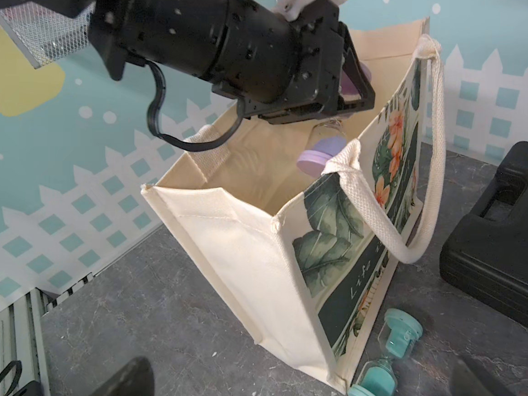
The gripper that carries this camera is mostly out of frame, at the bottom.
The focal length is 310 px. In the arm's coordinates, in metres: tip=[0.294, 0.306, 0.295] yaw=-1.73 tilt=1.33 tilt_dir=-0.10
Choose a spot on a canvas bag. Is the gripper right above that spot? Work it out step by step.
Canvas bag: pixel (242, 250)
Going straight down, the gripper lands: below the image
Error right in the image ≈ -0.065 m
Error up in the image ≈ 0.119 m
Image right, in the arm's axes = (cos(yaw), sin(yaw)) = (cos(-1.73), sin(-1.73)) = (-0.159, -0.987)
Image up, in the arm's axes = (-sin(yaw), cos(yaw)) = (0.987, -0.159)
Move = error right × image right + error up × image up = -0.065 × (-0.159, -0.987) + 0.119 × (0.987, -0.159) = (0.128, 0.045) m
New position = tip + move = (0.294, 0.306) + (0.128, 0.045) = (0.422, 0.351) m
Length of the move = √(0.128² + 0.045²) = 0.136 m
Lined up (within 0.02 m)? 0.136 ≥ 0.02, so no
